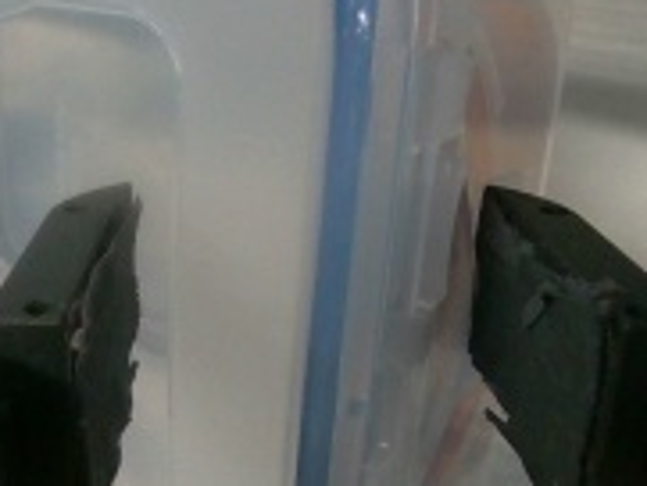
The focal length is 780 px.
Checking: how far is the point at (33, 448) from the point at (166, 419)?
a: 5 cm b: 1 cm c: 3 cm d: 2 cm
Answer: c: 3 cm
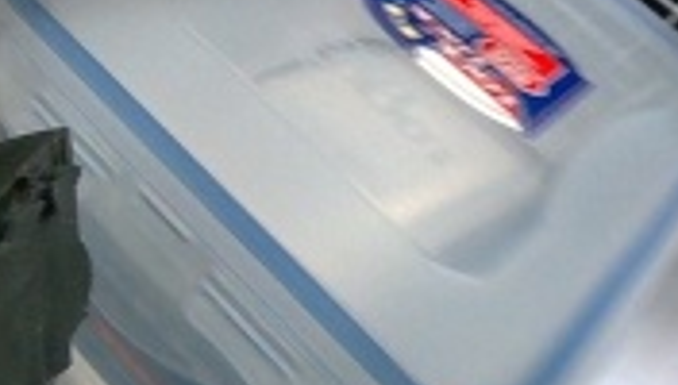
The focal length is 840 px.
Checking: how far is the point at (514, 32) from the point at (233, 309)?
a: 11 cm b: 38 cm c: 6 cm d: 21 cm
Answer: a: 11 cm
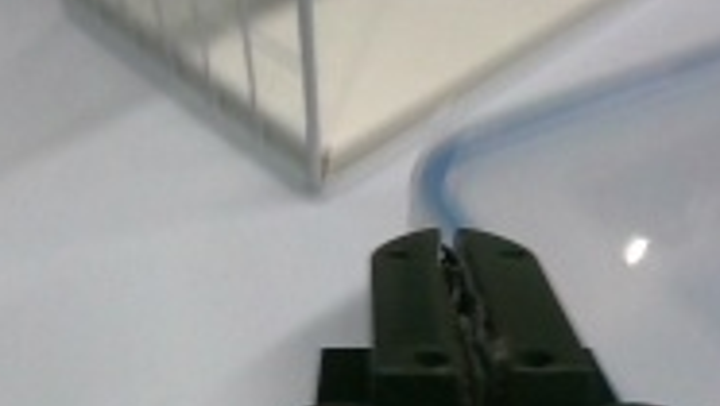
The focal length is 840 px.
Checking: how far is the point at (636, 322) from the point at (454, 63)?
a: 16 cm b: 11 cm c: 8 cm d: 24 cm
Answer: b: 11 cm
